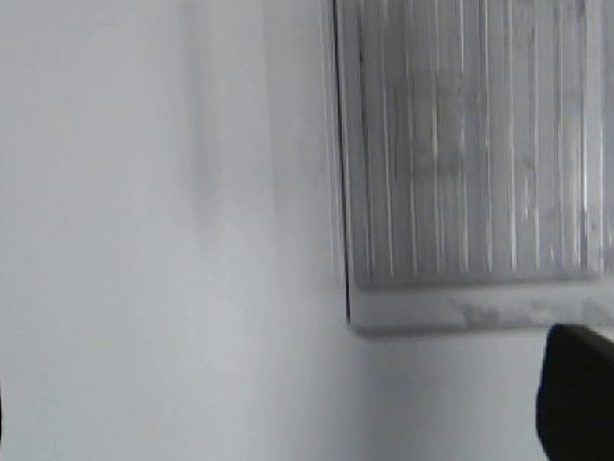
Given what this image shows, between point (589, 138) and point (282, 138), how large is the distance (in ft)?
0.47

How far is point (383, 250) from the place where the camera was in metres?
0.33

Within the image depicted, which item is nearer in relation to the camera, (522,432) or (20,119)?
(20,119)

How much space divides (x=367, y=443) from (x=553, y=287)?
117mm

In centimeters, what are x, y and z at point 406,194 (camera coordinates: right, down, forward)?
(4.7, -1.7, 32.9)

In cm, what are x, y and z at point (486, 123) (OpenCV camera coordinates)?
(8.4, -5.0, 32.6)

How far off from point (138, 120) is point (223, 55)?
51 mm

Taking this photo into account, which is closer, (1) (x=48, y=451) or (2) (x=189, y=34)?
(2) (x=189, y=34)

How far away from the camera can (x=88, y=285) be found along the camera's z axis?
1.083ft

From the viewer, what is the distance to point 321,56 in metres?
0.32

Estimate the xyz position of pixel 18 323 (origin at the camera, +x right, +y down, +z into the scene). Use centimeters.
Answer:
(-14.0, 4.5, 33.1)

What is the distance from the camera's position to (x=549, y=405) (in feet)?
0.40

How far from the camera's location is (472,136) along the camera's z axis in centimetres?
32.7

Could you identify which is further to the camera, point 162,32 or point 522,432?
point 522,432

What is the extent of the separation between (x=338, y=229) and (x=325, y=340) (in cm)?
5.4

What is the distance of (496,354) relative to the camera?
0.34 metres

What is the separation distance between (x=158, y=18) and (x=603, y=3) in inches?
8.03

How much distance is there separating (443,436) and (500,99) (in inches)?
6.44

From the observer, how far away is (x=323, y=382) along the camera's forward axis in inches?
13.40

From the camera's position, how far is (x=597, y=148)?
12.95 inches

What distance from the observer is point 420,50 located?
0.32 meters
